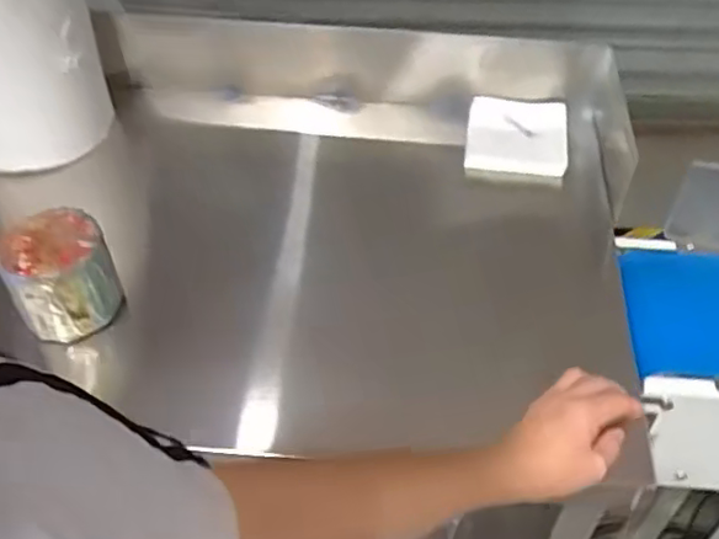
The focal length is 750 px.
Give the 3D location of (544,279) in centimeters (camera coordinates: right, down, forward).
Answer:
(24.9, 1.4, 100.1)

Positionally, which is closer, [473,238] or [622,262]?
[622,262]

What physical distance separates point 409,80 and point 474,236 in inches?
8.60

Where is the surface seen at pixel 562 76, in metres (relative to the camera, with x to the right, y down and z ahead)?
(0.252, -0.240, 0.925)

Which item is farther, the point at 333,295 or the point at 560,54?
the point at 333,295

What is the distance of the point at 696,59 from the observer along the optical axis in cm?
221.3

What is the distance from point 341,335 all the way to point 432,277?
0.186 metres

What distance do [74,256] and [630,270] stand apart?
575 millimetres

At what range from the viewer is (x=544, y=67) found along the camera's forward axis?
0.936 metres

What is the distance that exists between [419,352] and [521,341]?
0.154 meters

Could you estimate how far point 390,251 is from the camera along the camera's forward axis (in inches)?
38.18

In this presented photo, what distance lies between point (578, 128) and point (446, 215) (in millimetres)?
221

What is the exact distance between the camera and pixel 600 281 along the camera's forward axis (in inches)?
38.99

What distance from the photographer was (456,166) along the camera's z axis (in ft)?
2.884

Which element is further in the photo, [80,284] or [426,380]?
[426,380]

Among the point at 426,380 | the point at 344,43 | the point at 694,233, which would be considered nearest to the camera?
the point at 694,233

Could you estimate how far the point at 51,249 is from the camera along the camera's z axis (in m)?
0.651

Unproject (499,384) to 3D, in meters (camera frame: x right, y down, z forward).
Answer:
(0.220, 0.181, 1.171)

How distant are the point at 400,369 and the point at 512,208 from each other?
38.4 cm

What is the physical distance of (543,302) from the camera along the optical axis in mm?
1040

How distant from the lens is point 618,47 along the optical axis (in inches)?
85.67

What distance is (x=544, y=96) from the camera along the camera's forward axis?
942 mm

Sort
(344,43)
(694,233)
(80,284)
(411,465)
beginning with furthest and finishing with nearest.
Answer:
(344,43)
(694,233)
(80,284)
(411,465)
